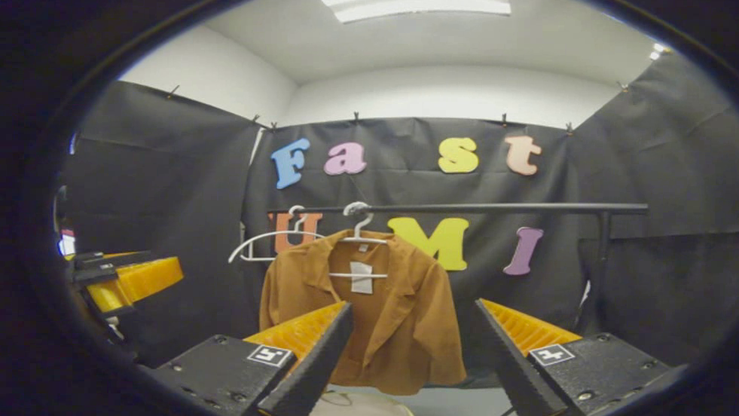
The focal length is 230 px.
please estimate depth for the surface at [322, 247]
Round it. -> approximately 44cm
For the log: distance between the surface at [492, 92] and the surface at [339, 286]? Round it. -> approximately 154cm
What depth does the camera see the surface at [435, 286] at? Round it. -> approximately 42cm
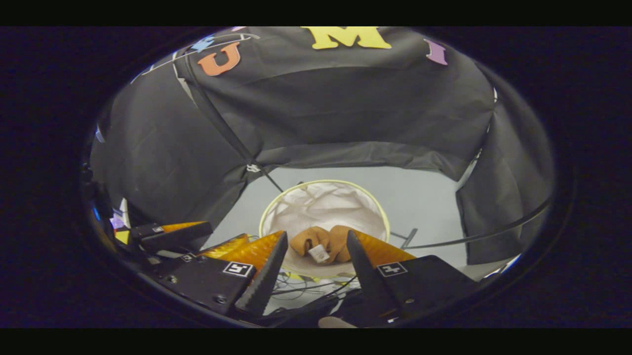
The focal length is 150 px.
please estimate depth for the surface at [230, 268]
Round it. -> approximately 6cm
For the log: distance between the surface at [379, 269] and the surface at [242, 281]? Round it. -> approximately 8cm
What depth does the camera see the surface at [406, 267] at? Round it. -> approximately 6cm
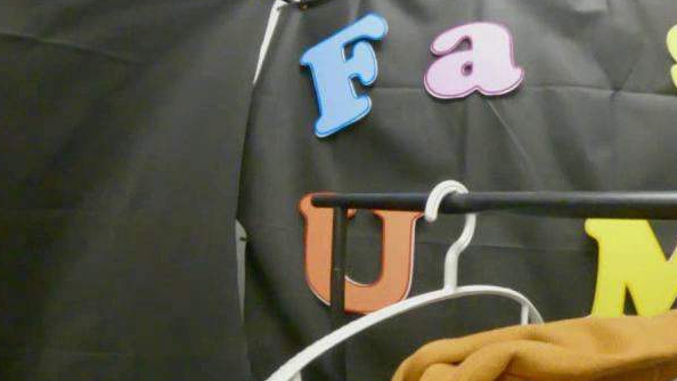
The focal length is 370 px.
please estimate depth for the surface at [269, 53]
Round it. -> approximately 95cm
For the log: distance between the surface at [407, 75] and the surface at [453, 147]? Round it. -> approximately 22cm
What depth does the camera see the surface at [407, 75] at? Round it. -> approximately 77cm
